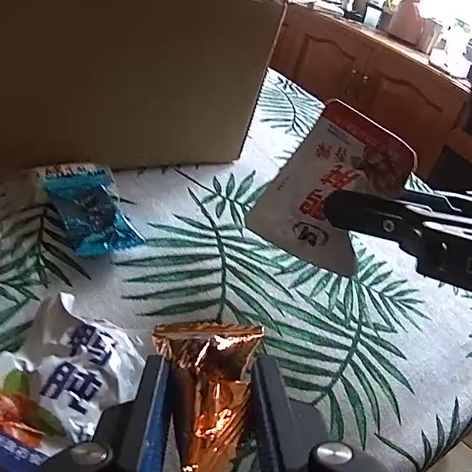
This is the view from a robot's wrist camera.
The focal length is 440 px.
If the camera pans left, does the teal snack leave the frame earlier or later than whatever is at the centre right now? later
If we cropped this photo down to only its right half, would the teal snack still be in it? no
